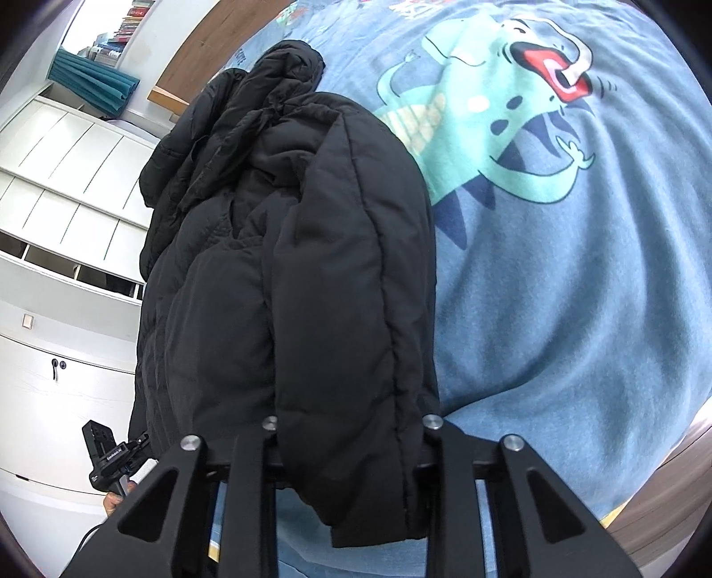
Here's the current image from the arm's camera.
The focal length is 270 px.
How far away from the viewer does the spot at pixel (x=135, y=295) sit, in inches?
43.4
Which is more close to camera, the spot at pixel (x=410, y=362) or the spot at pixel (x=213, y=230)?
spot at pixel (x=410, y=362)
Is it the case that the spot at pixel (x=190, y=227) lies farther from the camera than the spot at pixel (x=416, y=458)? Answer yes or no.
yes
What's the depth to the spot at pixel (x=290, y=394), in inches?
3.2
